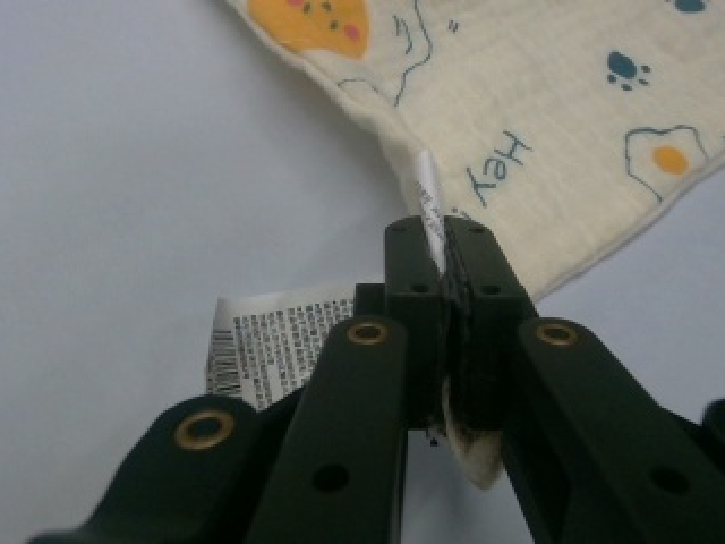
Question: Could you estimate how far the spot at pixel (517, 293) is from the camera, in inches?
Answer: About 3.2 in

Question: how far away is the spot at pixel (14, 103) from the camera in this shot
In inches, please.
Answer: About 6.1 in

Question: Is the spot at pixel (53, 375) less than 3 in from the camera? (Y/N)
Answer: N

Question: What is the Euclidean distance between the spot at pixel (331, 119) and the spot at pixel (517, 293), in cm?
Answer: About 10.5 cm

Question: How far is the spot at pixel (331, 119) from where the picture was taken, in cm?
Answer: About 16.3 cm

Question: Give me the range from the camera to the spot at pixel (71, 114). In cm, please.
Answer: About 15.4 cm

